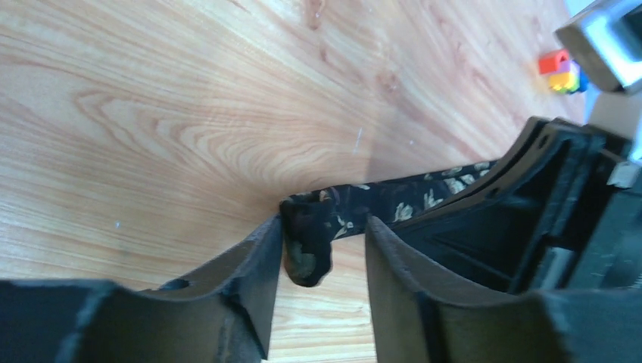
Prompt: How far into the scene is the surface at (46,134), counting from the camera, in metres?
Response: 0.129 m

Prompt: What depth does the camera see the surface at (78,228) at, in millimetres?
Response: 136 mm

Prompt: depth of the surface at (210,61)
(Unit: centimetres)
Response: 17.4 cm

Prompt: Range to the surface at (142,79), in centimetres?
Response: 15.2 cm

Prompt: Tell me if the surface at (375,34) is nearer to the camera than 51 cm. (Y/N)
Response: Y

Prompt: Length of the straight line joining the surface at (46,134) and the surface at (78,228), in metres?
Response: 0.040 m

